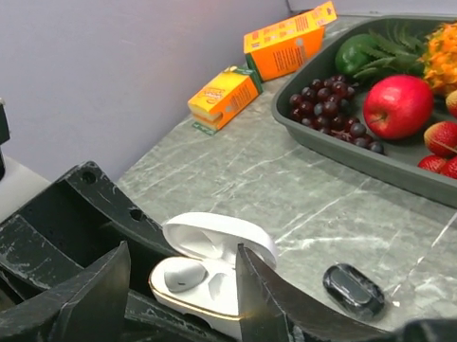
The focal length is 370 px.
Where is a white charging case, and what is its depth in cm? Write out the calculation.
Pixel: (205, 236)
Edges: (187, 313), (233, 217)
Size in pixels = sqrt((233 - 187)^2 + (313 - 217)^2) = 106 px
True size ≈ 4.4 cm
Depth = focal length * true size / size in pixels = 370 * 4.4 / 106 = 15.4 cm
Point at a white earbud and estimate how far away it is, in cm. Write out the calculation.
Pixel: (189, 273)
Edges: (165, 284), (202, 265)
Size in pixels = sqrt((202 - 165)^2 + (284 - 265)^2) = 42 px
True size ≈ 1.8 cm
Depth = focal length * true size / size in pixels = 370 * 1.8 / 42 = 15.9 cm
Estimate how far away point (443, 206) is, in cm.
41.3
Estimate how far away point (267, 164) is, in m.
0.572
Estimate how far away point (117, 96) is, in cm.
69.4
